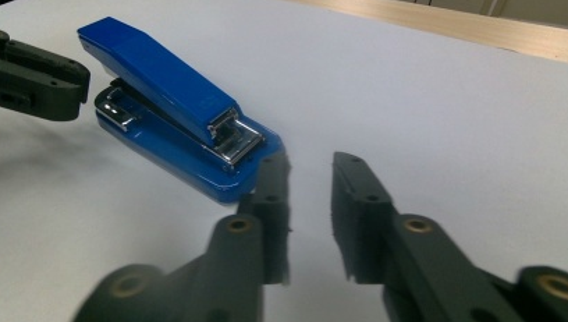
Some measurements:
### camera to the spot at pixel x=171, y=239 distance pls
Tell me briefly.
Looks like 14.4 centimeters.

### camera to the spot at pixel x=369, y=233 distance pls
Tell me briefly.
Looks like 7.4 centimeters.

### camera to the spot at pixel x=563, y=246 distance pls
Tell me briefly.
Looks like 12.7 centimeters.

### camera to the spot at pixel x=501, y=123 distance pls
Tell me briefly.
Looks like 17.5 centimeters.

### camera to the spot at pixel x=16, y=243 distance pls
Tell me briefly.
Looks like 15.0 centimeters.

